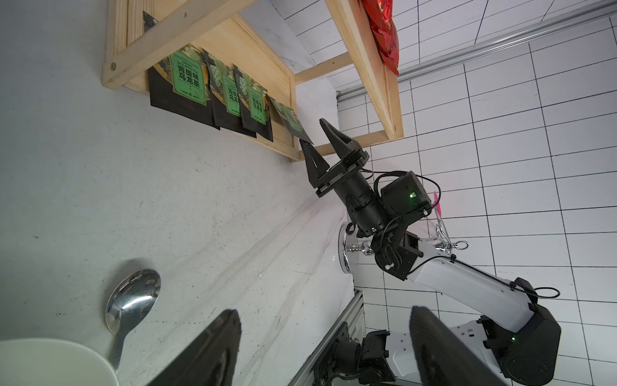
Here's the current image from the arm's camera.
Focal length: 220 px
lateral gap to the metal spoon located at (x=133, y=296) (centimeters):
left by 15.8
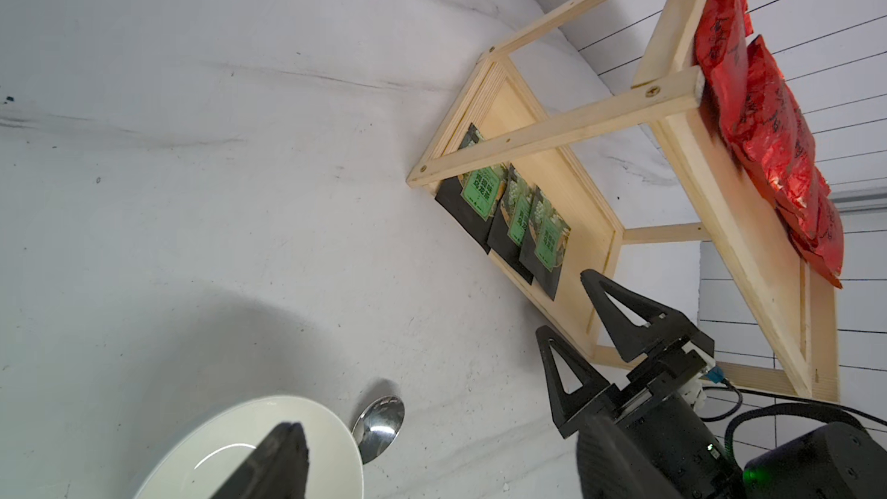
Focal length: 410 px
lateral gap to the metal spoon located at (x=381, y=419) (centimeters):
left by 3.6
